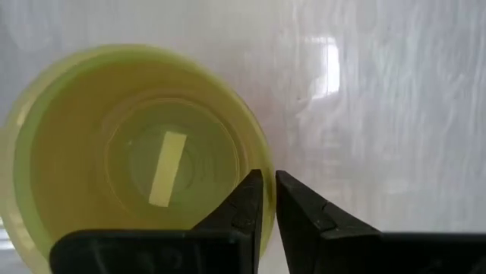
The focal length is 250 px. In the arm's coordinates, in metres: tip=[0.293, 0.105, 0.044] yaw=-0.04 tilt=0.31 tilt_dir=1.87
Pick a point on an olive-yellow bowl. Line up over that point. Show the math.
Olive-yellow bowl: at (130, 152)
Spot straight below the gripper: (270, 162)
Error right in the image ≈ -0.079 m
Error up in the image ≈ 0.008 m
Image right, in the arm's axes = (cos(yaw), sin(yaw)) = (cos(-0.04), sin(-0.04)) = (0.999, -0.040)
Image up, in the arm's axes = (-sin(yaw), cos(yaw)) = (0.040, 0.999)
Move = error right × image right + error up × image up = -0.079 × (0.999, -0.040) + 0.008 × (0.040, 0.999) = (-0.079, 0.011) m
Goal = tip + move = (0.293, 0.105) + (-0.079, 0.011) = (0.214, 0.116) m
Distance to move = √((-0.079)² + 0.011²) = 0.080 m
Lined up already (within 0.02 m)? 0.080 ≥ 0.02, so no
